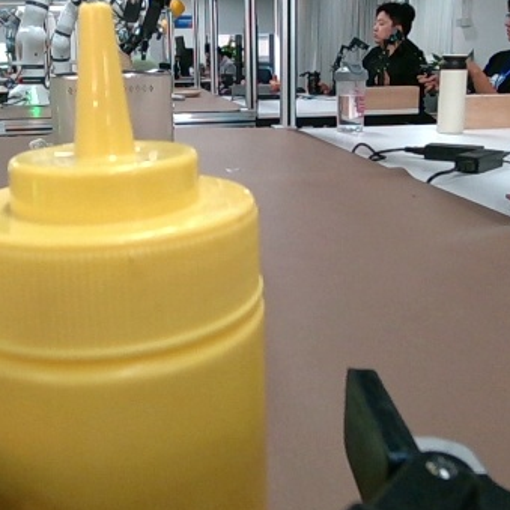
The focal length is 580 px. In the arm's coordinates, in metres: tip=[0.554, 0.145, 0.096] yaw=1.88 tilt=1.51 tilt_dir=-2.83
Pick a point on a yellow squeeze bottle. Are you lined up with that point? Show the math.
Yellow squeeze bottle: at (106, 280)
Spot straight below the gripper: below the picture
Offset right in the picture ≈ -0.005 m
Offset up in the picture ≈ -0.069 m (measured parallel to the ground, though from here the point appears above the landing spot)
Picture right, in the arm's axes = (cos(yaw), sin(yaw)) = (cos(1.88), sin(1.88)) = (-0.304, 0.953)
Picture up, in the arm's axes = (-sin(yaw), cos(yaw)) = (-0.953, -0.304)
Move = offset right * picture right + offset up * picture up = -0.005 * (-0.304, 0.953) + (-0.069) * (-0.953, -0.304) = (0.067, 0.016) m
New position = tip + move = (0.554, 0.145) + (0.067, 0.016) = (0.621, 0.161) m
Distance to move = sqrt(0.067^2 + 0.016^2) = 0.069 m
Lined up (within 0.02 m)? 0.069 >= 0.02, so no
